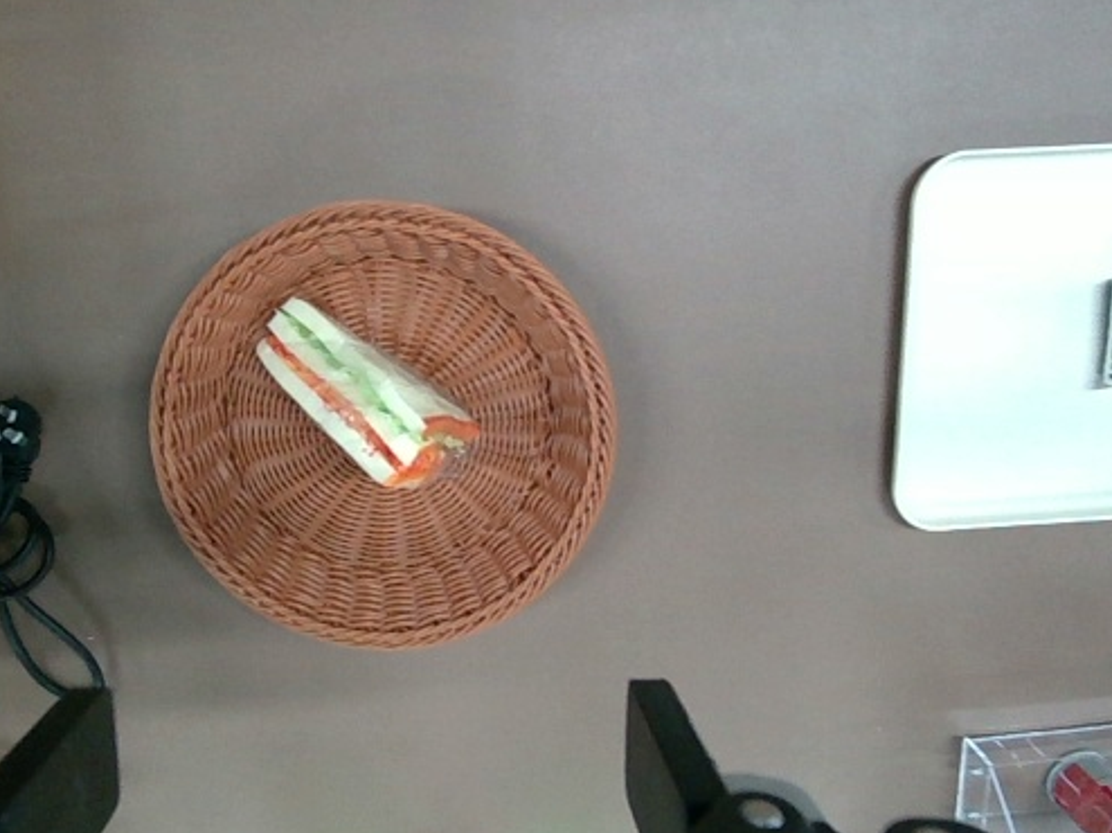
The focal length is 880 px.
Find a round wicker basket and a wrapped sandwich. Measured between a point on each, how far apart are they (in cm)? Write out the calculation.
Round wicker basket: pixel (223, 503), depth ≈ 58.7 cm
Wrapped sandwich: pixel (365, 395), depth ≈ 51.1 cm
Difference across the image ≈ 12.8 cm
Depth difference = 58.7 − 51.1 = 7.6 cm
Straight-line distance = √(difference across the image² + depth difference²) = √(12.8² + 7.6²) = 14.9 cm
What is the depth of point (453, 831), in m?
0.683
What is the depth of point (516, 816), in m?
0.682
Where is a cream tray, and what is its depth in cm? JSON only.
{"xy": [984, 334], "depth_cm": 60.2}
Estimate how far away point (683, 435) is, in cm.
61.6
